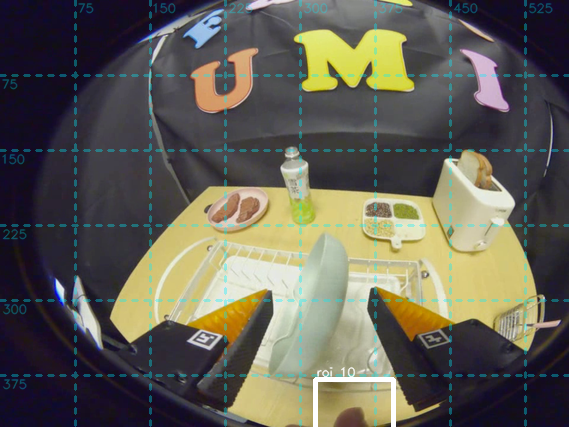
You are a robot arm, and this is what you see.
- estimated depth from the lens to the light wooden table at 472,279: 9.4in
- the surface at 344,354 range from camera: 8.0in
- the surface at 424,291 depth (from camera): 10.4in
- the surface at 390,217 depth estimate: 17.5in
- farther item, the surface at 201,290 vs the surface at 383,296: The surface at 201,290
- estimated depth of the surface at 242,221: 20.5in
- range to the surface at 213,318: 3.8in
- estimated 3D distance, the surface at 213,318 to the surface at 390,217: 18.9in
